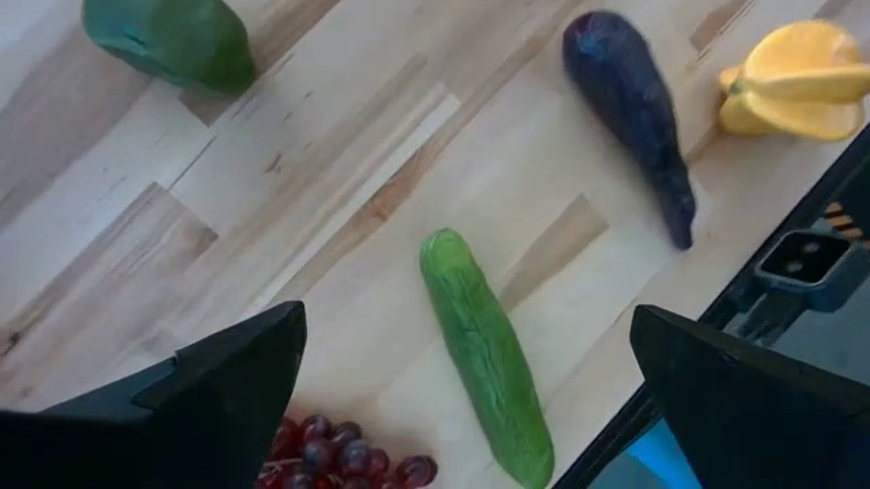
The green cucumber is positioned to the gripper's right.
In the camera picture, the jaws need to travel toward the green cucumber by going down.
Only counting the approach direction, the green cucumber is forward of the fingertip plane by 4.7in.
